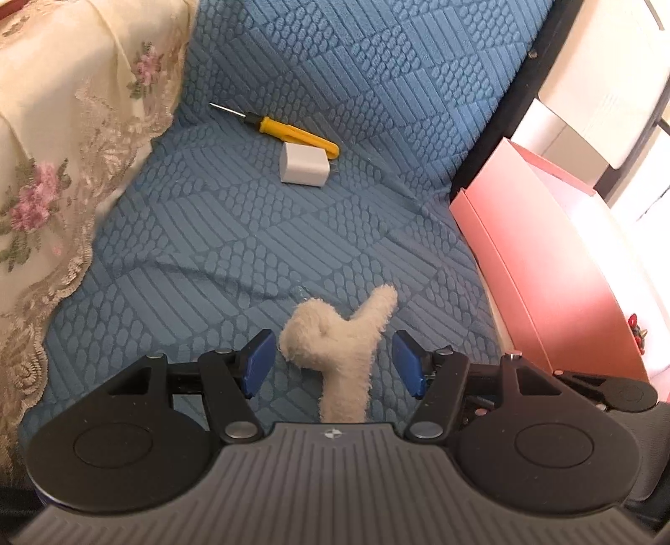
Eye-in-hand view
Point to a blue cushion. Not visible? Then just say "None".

(251, 235)

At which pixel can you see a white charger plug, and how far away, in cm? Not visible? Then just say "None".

(304, 168), 29 cm

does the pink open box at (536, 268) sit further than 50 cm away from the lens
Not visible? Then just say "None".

No.

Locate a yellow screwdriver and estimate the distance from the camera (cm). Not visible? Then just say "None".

(293, 130), 34 cm

